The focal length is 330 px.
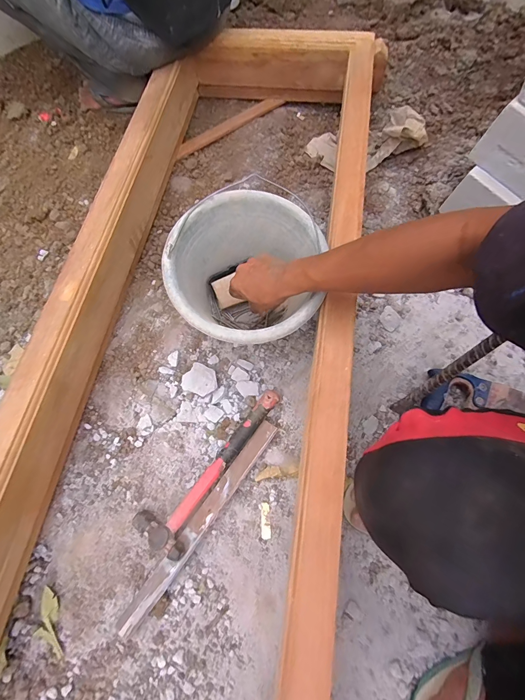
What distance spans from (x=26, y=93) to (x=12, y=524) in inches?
43.16

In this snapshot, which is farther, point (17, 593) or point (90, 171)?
point (90, 171)

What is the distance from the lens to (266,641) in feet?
1.647

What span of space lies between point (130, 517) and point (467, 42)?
154.5 centimetres

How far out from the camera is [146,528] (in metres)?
0.523

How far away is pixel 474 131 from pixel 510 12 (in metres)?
0.646

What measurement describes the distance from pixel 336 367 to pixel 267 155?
2.063 feet

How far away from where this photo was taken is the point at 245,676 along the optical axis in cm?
48.4

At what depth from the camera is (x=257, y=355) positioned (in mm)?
648

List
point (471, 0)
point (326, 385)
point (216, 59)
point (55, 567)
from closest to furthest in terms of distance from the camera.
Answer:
1. point (326, 385)
2. point (55, 567)
3. point (216, 59)
4. point (471, 0)

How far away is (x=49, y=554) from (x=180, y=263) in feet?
1.697

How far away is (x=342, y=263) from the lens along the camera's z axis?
42.1cm

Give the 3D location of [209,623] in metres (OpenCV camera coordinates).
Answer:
(-0.082, 0.423, 0.511)

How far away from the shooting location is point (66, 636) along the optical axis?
19.47 inches

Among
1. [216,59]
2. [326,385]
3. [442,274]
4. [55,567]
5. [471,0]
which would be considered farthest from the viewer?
[471,0]

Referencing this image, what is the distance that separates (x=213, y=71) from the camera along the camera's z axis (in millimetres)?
828

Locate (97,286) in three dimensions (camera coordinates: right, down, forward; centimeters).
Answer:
(-28.5, -10.9, 56.9)

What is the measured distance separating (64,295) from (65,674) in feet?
1.856

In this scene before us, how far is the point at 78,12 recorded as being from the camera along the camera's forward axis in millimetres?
628

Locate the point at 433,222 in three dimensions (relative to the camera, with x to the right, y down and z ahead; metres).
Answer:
(0.175, -0.130, 0.337)

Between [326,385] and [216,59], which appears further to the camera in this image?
[216,59]

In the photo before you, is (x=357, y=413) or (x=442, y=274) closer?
(x=442, y=274)

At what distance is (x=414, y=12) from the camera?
1046 millimetres
